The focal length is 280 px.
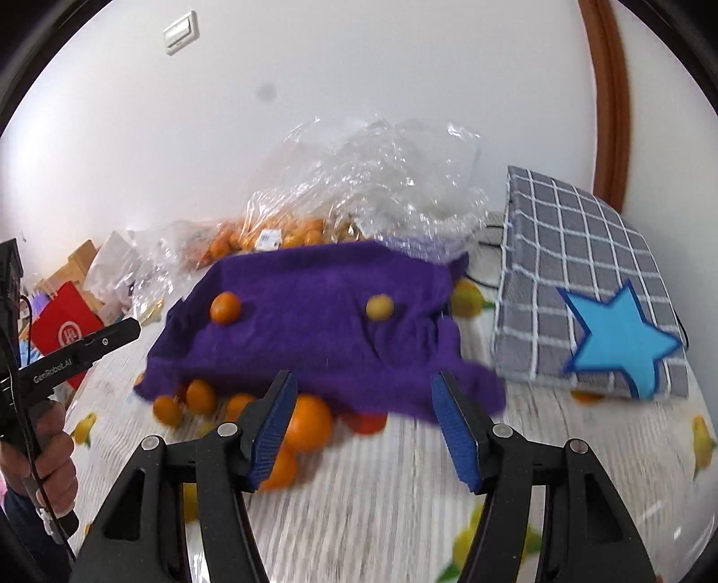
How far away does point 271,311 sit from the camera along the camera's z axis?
0.326 meters

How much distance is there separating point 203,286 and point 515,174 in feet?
1.586

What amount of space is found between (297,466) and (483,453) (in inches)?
6.65

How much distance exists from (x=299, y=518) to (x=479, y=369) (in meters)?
0.172

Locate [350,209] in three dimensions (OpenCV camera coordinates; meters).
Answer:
(-0.021, -0.142, 0.391)

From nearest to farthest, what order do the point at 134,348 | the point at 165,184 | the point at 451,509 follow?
the point at 451,509
the point at 134,348
the point at 165,184

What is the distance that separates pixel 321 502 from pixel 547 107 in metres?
0.635

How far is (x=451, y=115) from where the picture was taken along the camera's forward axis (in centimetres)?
37.3

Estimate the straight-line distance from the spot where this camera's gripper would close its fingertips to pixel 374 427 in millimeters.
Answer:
96

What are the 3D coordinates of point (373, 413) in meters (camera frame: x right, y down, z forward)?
(0.007, 0.088, 0.212)

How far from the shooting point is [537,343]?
0.669 feet

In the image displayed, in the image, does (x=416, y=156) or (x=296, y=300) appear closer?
(x=416, y=156)

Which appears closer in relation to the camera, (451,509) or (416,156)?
(451,509)

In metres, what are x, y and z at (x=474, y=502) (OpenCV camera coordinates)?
(0.075, 0.135, 0.142)

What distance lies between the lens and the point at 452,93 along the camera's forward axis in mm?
346

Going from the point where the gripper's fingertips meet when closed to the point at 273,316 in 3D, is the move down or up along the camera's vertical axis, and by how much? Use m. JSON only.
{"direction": "up", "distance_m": 0.023}

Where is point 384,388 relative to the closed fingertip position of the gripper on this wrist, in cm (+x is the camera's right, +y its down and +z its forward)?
(1.3, 2.4, 6.5)

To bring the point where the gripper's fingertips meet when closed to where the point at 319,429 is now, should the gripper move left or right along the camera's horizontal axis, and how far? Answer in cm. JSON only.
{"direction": "left", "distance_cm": 3.4}

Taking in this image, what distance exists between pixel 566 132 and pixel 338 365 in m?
0.562

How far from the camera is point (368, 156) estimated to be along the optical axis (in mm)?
349

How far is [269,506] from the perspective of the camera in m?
0.159

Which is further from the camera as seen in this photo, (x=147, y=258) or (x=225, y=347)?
(x=147, y=258)

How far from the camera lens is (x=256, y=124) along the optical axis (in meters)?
0.411

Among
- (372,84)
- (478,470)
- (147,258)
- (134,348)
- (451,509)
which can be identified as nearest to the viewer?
(478,470)

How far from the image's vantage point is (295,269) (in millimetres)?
376

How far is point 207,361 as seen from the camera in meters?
0.276

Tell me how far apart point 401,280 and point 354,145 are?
252mm
